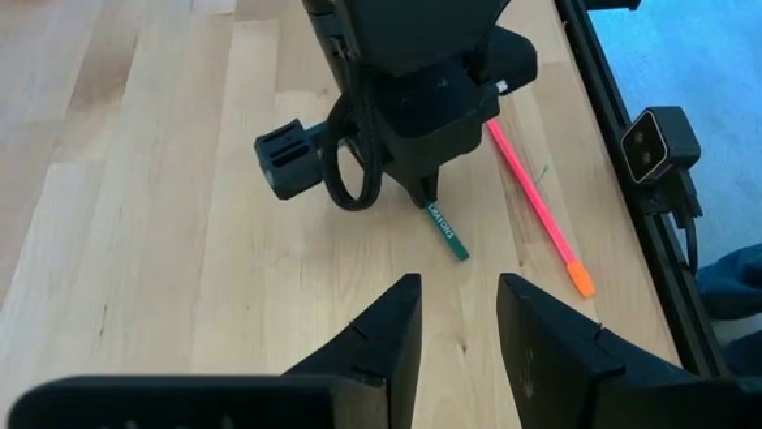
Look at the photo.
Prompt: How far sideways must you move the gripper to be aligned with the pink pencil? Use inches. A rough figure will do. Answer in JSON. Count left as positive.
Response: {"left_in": -4}

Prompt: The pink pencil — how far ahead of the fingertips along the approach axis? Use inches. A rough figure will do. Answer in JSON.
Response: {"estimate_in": 7}

